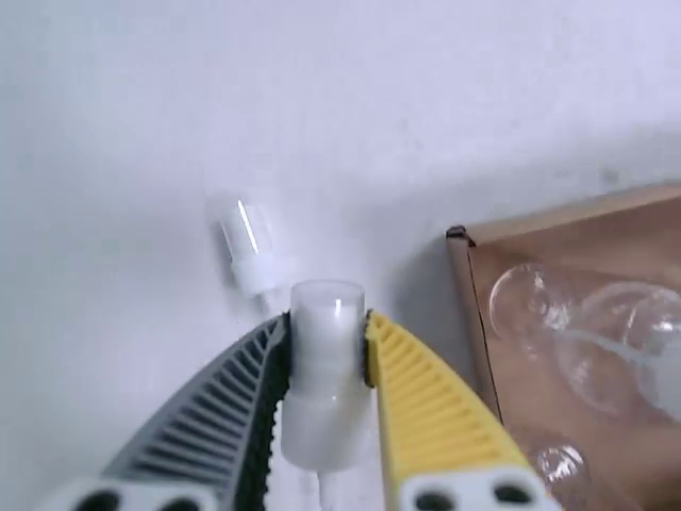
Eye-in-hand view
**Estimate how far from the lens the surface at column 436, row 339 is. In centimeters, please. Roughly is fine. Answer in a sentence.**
The depth is 22 cm.

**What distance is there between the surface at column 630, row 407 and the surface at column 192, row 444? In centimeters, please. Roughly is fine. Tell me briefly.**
Approximately 21 cm.

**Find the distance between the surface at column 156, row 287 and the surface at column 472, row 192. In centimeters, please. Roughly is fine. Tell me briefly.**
approx 16 cm

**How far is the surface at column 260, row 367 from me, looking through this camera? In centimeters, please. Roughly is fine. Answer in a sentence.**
It's about 11 cm away.

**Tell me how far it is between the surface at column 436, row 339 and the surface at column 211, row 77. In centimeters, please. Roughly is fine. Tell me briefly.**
16 cm or so.

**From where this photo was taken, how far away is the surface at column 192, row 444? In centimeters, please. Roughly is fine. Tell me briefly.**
9 cm from the camera.

